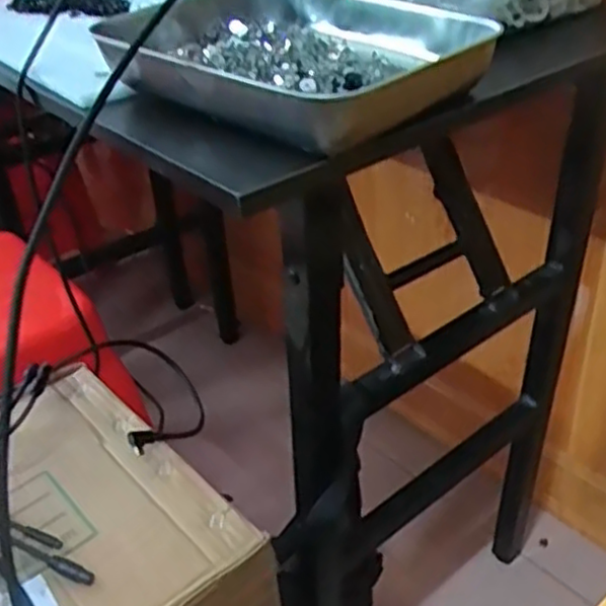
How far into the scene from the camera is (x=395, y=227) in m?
1.133

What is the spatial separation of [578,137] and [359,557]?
0.484m

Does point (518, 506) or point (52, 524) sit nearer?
point (52, 524)

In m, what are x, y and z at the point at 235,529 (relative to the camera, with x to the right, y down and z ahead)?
(-0.051, 0.170, 0.565)

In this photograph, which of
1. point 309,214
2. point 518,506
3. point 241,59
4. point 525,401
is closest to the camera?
point 309,214

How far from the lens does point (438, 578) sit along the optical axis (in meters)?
1.097

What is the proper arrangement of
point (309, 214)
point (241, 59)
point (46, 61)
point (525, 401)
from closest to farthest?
point (309, 214), point (241, 59), point (46, 61), point (525, 401)

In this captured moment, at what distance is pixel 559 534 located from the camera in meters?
1.100

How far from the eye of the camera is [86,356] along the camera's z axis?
0.736 metres

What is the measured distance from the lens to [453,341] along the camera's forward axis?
0.697m

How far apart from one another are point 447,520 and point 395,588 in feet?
0.456

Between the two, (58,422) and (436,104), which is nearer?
(436,104)

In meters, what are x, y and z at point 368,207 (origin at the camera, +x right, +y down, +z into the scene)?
(0.097, -0.141, 1.105)

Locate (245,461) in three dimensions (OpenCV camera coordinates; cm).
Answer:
(-9.9, 27.4, 129.7)

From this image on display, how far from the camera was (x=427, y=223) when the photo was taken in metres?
1.142

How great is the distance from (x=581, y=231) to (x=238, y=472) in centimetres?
73.9

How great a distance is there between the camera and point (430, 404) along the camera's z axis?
1152 mm

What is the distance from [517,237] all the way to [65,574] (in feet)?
2.221

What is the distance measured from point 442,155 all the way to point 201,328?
996 mm

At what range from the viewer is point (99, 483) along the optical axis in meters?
0.616

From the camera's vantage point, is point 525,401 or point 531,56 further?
point 525,401

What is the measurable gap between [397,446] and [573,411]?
0.259m

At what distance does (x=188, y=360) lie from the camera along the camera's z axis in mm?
1508
